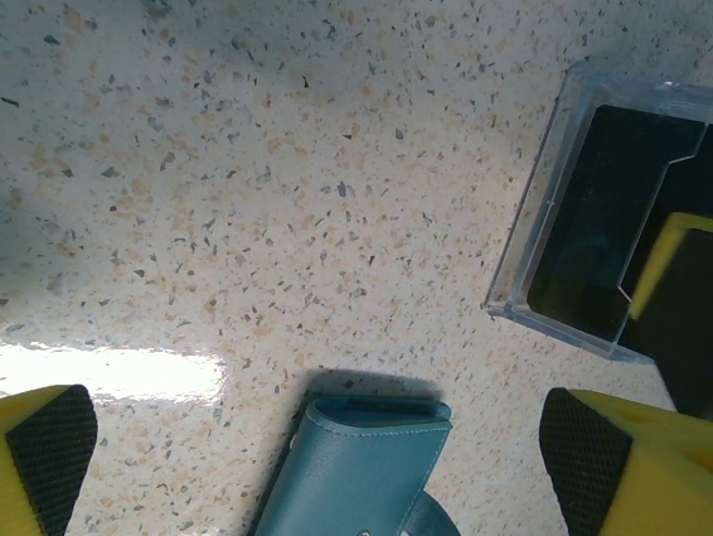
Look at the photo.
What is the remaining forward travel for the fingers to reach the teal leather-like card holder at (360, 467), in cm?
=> 4.9 centimeters or so.
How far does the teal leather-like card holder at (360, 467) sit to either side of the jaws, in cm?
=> Roughly 1.6 centimeters right.
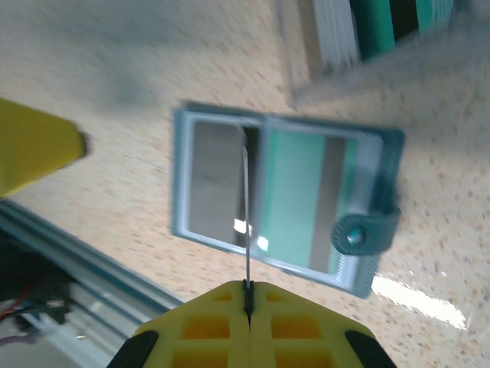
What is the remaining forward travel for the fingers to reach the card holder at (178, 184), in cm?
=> 14.4 centimeters or so.
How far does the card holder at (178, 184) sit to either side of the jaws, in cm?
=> Roughly 5.5 centimeters left.
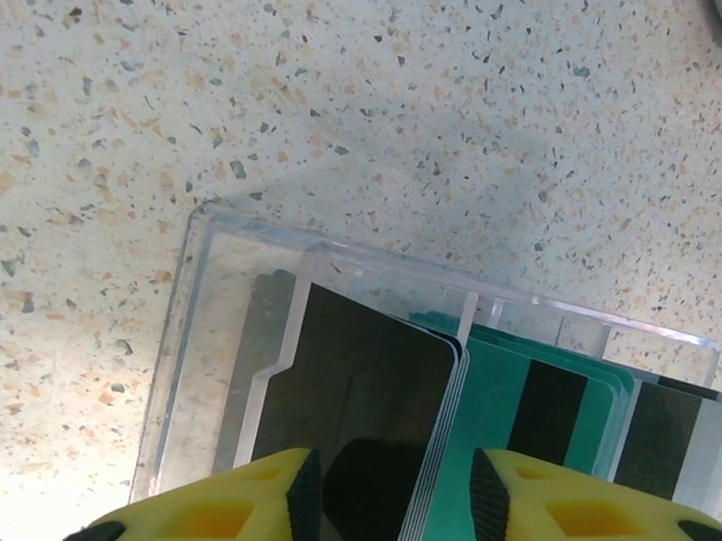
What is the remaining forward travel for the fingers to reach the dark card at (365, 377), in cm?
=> 1.1 centimeters or so.
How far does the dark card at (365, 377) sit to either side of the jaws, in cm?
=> Roughly 0.6 centimeters left.
